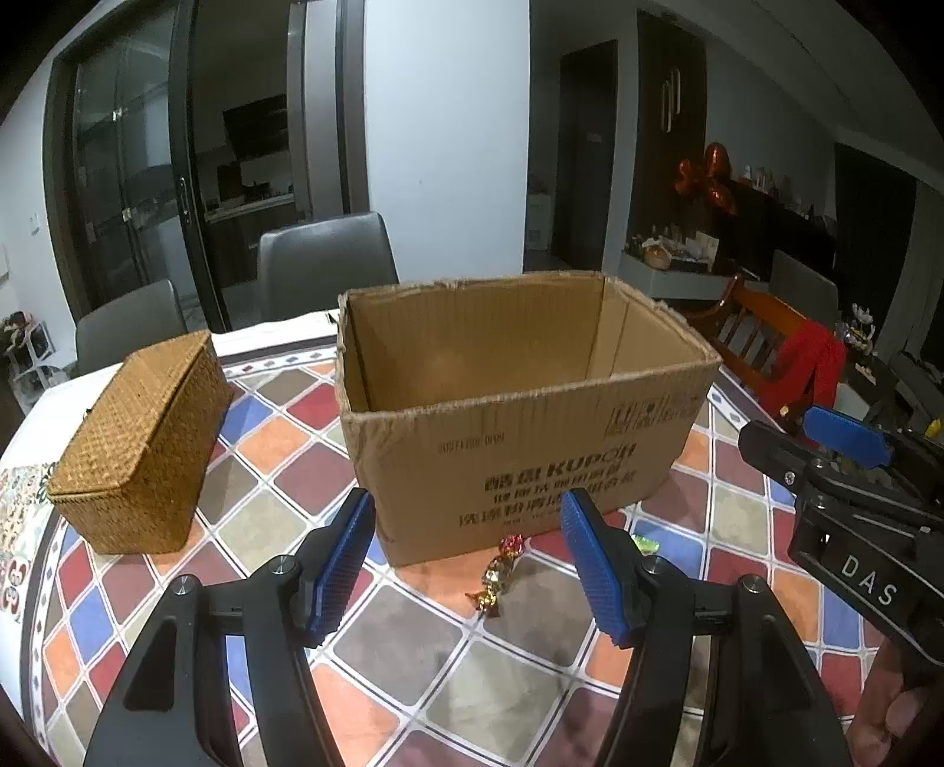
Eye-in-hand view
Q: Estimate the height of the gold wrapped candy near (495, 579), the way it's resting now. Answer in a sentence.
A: It stands 0.8 in high.
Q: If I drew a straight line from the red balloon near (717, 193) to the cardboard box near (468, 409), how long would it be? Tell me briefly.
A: Just about 108.0 in.
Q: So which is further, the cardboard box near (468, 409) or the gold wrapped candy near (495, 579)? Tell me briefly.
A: The gold wrapped candy, I'd say.
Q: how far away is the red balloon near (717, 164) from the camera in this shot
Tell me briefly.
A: About 69.4 in.
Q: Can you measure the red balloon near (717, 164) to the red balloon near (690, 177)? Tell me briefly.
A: Best guess: 14.2 in.
